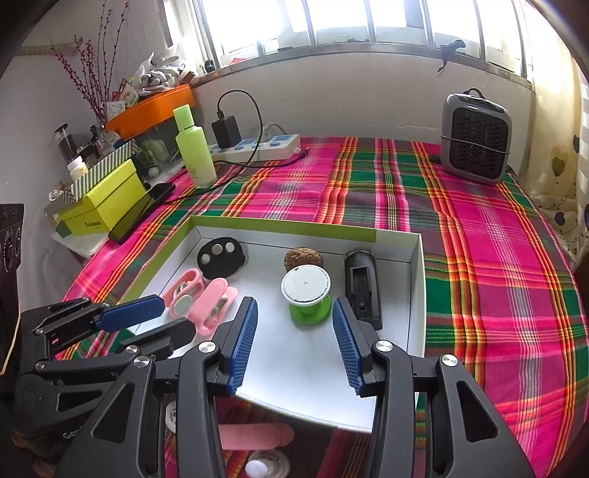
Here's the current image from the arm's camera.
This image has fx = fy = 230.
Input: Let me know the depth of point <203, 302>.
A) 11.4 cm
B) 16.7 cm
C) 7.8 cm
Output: B) 16.7 cm
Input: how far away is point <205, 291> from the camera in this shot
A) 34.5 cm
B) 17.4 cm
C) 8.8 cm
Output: B) 17.4 cm
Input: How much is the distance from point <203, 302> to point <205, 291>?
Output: 1.0 cm
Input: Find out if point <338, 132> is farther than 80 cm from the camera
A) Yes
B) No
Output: B) No
